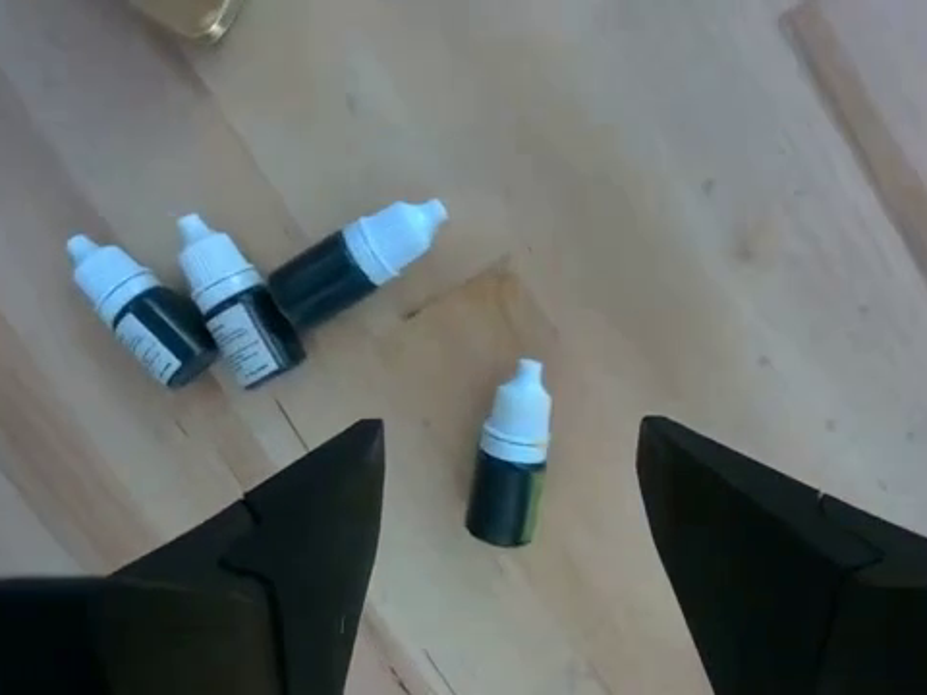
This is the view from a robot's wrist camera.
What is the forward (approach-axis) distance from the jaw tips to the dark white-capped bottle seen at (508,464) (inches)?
Something like 1.8 inches.
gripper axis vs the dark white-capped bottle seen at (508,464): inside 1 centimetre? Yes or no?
no
